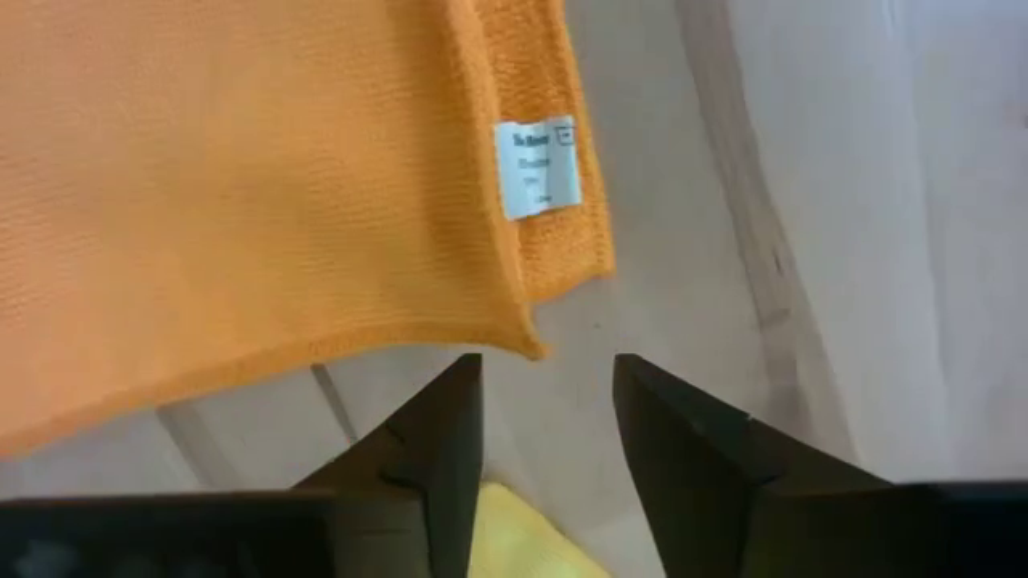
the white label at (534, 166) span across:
2 centimetres
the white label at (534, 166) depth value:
13 centimetres
